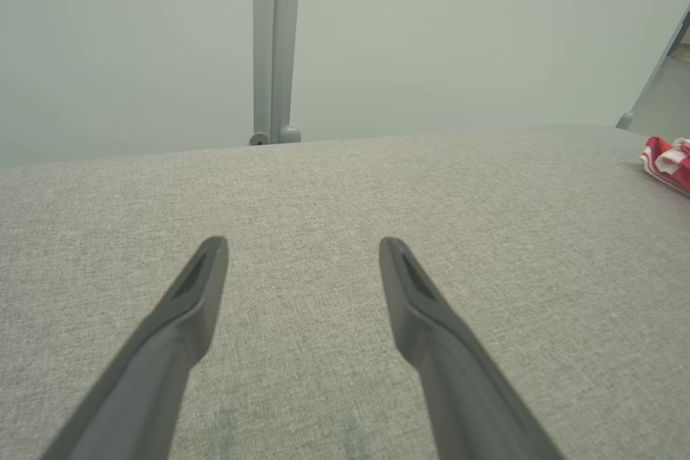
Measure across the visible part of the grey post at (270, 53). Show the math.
Real size ~ 6.9 cm
Edge pixels: (253, 53), (294, 53)
Size in pixels = 294 - 253 = 41 px
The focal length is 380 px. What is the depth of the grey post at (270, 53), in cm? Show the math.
Distance = focal length * real size / size in pixels = 380 * 6.9 / 41 = 64.0 cm
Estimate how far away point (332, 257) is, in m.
0.22
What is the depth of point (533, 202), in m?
0.28
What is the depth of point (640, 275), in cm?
22.6
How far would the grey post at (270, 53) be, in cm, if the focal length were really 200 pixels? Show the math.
Distance = focal length * real size / size in pixels = 200 * 6.9 / 41 = 33.7 cm
